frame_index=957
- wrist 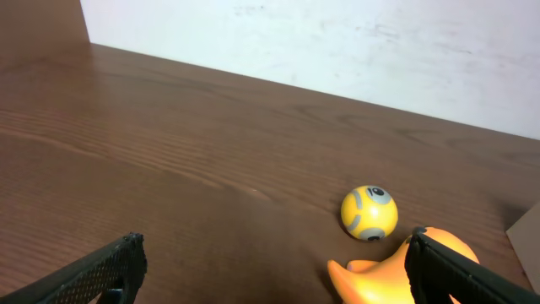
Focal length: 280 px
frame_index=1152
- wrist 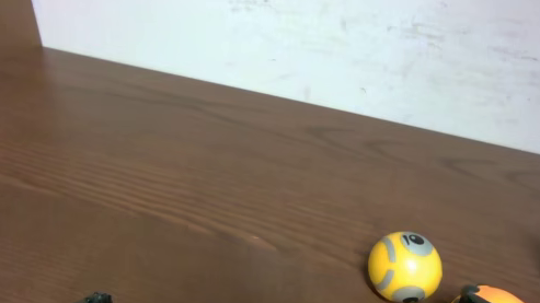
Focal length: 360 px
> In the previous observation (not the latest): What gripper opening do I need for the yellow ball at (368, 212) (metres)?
0.056 m
